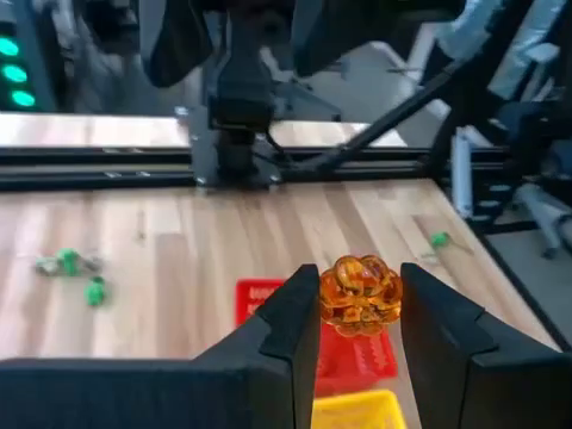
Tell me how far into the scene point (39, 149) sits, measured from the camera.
0.569 metres

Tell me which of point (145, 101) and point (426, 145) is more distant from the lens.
point (145, 101)

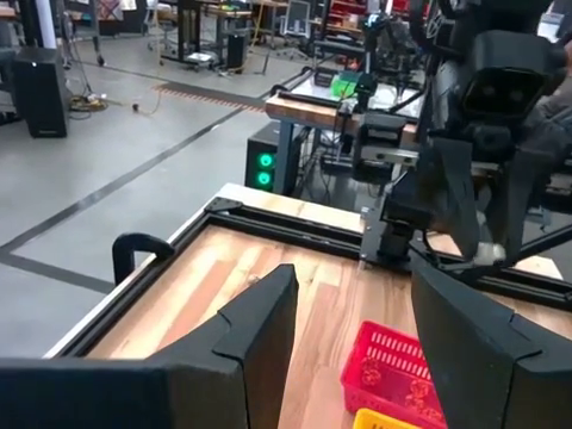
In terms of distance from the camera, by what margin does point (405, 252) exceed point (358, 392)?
0.289 metres

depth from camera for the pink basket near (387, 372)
0.499 metres

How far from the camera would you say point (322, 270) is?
0.696 metres

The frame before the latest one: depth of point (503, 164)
0.755 metres

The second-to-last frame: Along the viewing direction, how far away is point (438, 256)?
0.561 metres

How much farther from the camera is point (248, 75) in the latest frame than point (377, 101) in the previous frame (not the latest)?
3.209 metres

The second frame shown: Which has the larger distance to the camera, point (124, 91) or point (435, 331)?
point (124, 91)

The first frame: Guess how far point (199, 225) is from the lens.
0.536 metres

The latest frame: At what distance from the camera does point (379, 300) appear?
0.637 metres

